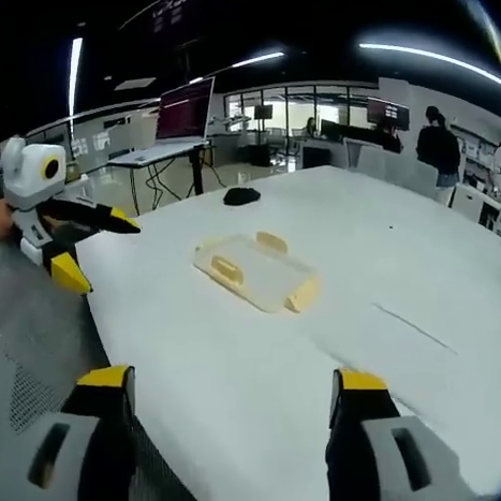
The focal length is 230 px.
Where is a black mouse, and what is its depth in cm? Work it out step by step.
Pixel: (238, 195)
Edges: (224, 196), (260, 196)
Size in pixels = 260 - 224 = 36 px
True size ≈ 9.5 cm
Depth = focal length * true size / size in pixels = 230 * 9.5 / 36 = 60.7 cm
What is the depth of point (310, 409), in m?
0.160
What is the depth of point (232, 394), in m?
0.182
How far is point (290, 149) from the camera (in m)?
4.462
